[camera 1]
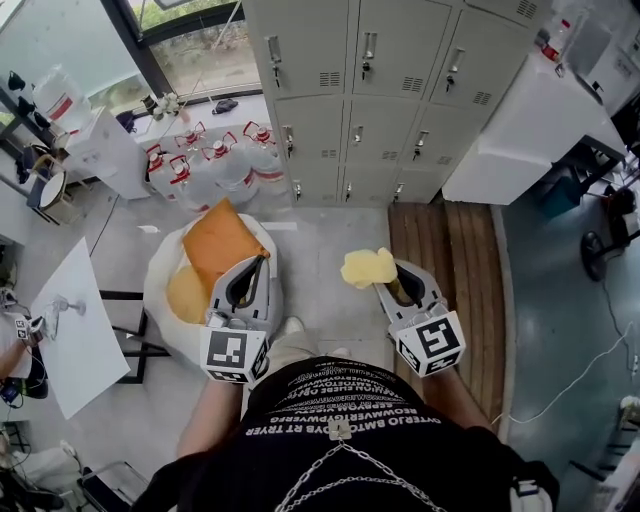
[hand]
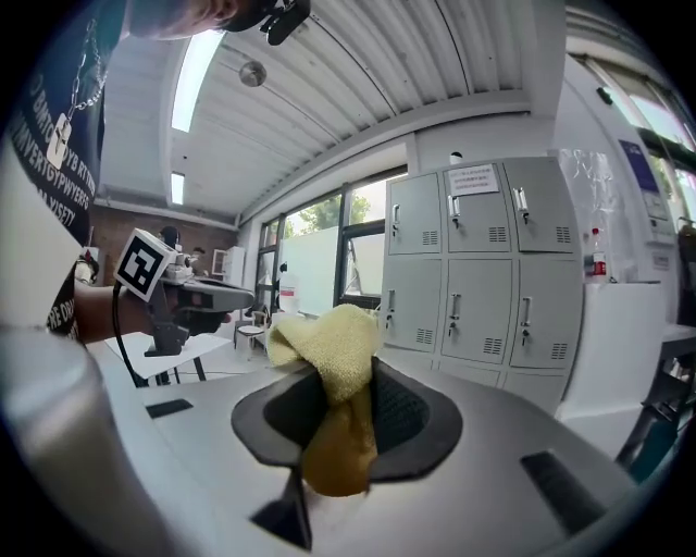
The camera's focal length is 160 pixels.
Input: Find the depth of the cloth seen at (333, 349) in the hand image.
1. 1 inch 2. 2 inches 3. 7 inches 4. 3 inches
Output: 4
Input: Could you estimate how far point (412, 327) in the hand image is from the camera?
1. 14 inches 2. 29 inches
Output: 2
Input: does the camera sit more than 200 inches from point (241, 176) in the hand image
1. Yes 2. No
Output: 2
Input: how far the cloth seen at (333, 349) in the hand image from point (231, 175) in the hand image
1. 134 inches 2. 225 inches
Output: 1
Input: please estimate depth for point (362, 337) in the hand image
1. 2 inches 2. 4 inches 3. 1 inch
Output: 2
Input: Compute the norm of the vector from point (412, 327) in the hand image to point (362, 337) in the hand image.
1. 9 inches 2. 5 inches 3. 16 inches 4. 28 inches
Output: 4
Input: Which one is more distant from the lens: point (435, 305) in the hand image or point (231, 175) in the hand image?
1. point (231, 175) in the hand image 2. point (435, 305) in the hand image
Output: 1
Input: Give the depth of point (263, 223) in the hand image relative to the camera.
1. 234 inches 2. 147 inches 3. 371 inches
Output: 2
